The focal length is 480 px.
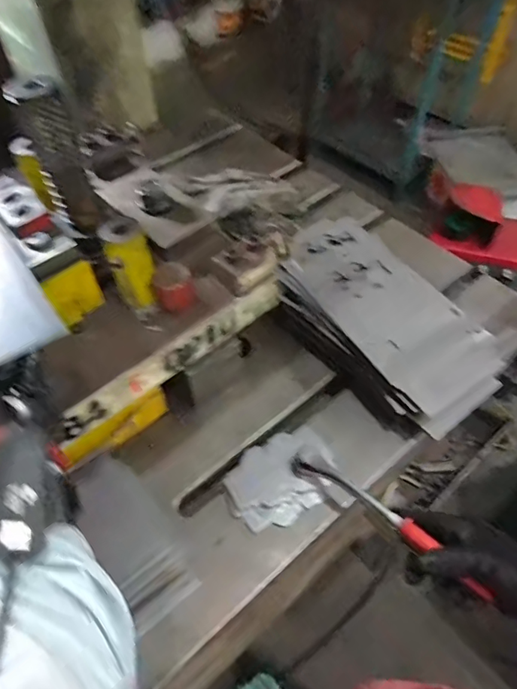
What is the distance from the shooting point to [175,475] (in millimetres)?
563

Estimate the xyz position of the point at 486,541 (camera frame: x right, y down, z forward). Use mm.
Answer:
(206, 178, 431)

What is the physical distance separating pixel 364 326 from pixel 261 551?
28.7 cm

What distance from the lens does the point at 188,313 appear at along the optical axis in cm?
53.3

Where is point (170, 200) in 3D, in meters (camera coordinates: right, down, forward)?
(-0.111, -0.181, 0.598)

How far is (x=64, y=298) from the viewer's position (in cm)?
48.9

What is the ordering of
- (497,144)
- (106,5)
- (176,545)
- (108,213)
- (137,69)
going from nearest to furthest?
(176,545) < (108,213) < (106,5) < (137,69) < (497,144)

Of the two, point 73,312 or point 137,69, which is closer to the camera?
point 73,312

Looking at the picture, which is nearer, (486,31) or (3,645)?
(3,645)

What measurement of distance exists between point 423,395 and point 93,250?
1.326 feet

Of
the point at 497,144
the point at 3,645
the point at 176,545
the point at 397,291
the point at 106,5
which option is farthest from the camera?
the point at 497,144

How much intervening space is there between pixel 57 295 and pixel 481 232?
100.2 centimetres

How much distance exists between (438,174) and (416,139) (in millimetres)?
246

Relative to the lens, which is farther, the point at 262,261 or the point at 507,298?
the point at 507,298

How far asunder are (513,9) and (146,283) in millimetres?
2463

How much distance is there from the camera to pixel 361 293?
62.6 cm

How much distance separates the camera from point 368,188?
251.3cm

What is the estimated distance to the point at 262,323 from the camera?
2.237 feet

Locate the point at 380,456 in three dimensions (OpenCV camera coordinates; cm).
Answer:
(14.7, 13.4, 57.2)

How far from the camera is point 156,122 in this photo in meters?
1.003

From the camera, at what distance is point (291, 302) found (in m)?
0.638

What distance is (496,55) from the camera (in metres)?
2.317

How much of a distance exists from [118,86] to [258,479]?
773 mm
